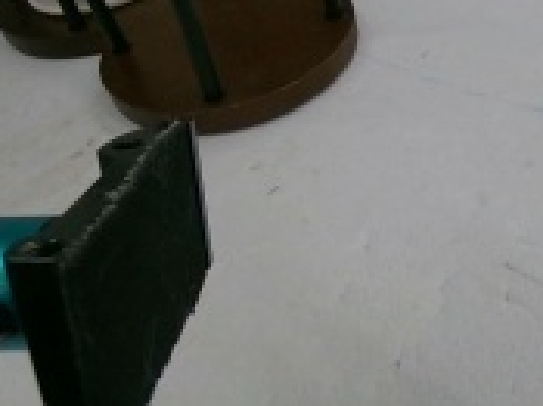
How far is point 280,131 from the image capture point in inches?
9.97

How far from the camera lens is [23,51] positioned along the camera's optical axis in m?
0.340

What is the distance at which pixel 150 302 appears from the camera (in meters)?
0.094

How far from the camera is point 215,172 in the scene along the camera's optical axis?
24.7cm

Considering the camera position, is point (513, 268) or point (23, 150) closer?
point (513, 268)

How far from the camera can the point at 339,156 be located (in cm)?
23.5

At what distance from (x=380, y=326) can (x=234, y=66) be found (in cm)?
13.1

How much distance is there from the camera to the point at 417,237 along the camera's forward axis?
0.201 metres

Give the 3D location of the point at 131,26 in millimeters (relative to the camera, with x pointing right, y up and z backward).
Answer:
(-60, 78, -313)

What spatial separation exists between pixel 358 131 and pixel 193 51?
6.3 cm

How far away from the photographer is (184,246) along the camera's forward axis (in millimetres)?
106

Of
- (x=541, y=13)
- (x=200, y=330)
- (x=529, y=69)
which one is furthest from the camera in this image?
(x=541, y=13)

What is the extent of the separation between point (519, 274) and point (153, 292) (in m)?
0.123

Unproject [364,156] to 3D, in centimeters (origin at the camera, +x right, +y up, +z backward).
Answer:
(3.3, 1.6, -23.2)

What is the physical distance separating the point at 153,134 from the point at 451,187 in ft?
0.432

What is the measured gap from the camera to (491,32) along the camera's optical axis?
0.869 feet

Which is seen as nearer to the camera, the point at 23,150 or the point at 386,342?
the point at 386,342
